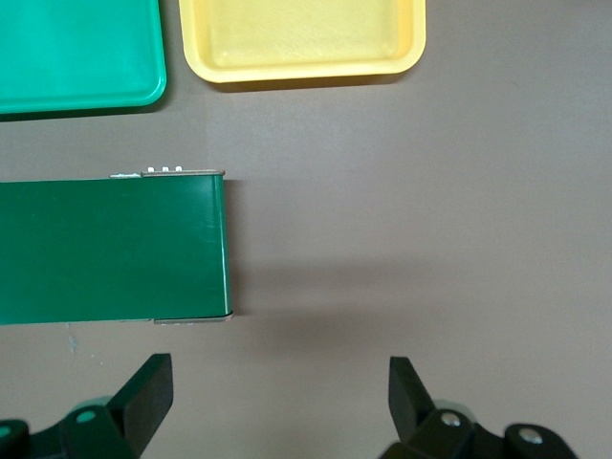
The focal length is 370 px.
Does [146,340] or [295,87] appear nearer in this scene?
[295,87]

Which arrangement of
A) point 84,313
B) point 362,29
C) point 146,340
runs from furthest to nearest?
point 146,340
point 362,29
point 84,313

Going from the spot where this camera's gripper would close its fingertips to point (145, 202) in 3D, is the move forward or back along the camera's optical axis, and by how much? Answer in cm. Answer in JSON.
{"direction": "forward", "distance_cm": 21.2}

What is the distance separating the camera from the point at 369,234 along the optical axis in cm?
45.7

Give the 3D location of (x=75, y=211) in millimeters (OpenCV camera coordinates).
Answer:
(-238, -20, 374)

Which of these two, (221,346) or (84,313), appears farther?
(221,346)

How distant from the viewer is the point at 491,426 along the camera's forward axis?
0.49 metres

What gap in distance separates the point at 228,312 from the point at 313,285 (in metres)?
0.11

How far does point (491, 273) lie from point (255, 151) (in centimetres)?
33.0

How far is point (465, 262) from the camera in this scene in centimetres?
46.4

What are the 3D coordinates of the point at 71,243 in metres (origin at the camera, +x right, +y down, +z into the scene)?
(-0.244, 0.013, 0.378)

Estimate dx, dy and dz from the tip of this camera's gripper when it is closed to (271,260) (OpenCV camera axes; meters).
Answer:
(-0.035, -0.024, 0.294)

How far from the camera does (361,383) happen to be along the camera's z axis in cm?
48.1

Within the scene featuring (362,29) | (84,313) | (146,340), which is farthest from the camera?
(146,340)

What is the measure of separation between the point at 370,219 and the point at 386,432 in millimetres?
287

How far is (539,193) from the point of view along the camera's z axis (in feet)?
1.50

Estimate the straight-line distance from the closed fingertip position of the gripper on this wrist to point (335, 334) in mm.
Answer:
319

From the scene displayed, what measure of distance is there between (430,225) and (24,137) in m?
0.50

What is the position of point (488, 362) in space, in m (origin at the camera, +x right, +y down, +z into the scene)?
(0.235, 0.173, 0.482)

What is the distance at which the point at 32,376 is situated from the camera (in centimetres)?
46.7

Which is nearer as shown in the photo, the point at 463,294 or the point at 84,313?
the point at 84,313

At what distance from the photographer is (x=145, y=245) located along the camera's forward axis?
0.38 meters

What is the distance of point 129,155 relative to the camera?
43.8 centimetres

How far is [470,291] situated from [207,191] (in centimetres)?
34.4

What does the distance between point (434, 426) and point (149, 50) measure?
467 mm

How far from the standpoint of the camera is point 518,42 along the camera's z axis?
1.422 ft

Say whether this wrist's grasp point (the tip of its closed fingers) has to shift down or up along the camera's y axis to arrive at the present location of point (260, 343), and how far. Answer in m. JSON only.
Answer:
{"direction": "down", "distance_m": 0.084}
